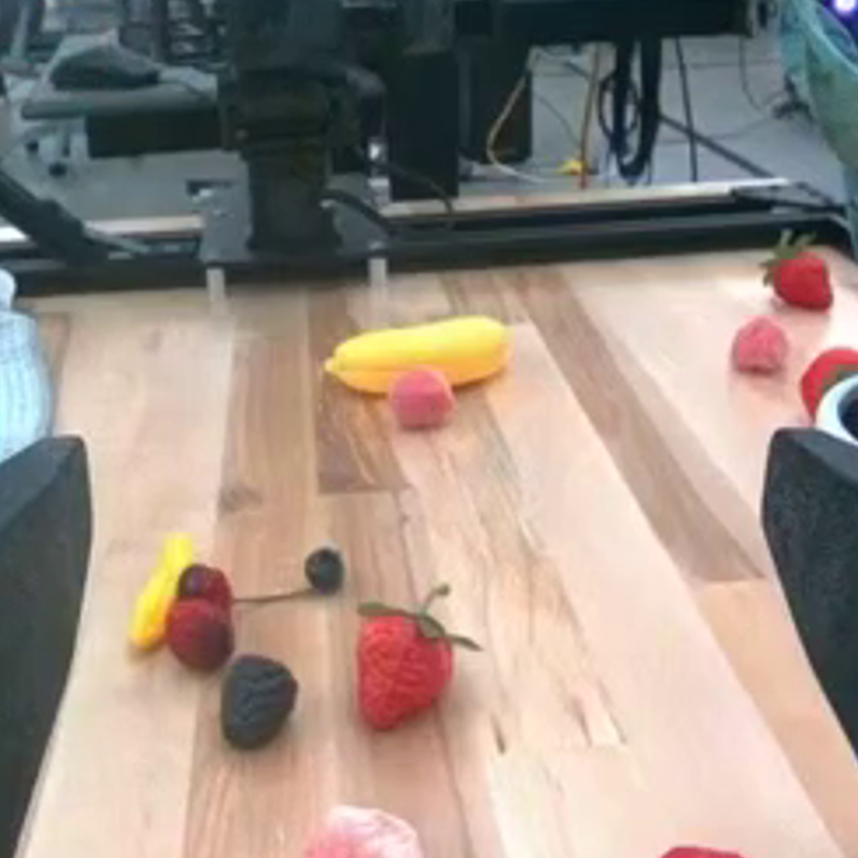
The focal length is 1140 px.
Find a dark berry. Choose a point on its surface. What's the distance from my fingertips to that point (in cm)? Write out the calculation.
Where the fingertips would meet: at (431, 474), depth ≈ 10.9 cm
Dark berry: at (260, 681), depth ≈ 35.1 cm
Forward = object depth − fingertip depth = 35.1 − 10.9 = 24.2 cm
Right of the fingertips ≈ -2.9 cm
Down from the fingertips ≈ 10.5 cm
Total distance = √(forward² + right² + down²) = √(24.2² + (-2.9)² + 10.5²) = 26.5 cm
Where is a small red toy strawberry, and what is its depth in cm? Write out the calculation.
Location: (407, 642)
Edge pixels: (404, 612), (425, 708)
Size in pixels = √((425 − 404)² + (708 − 612)²) = 98 px
True size ≈ 2.9 cm
Depth = focal length × true size / size in pixels = 1140 × 2.9 / 98 = 33.7 cm
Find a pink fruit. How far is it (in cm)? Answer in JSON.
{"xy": [425, 400], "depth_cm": 54.1}
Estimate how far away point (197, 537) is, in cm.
46.5
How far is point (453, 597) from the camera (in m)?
0.417
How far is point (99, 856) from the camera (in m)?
0.312
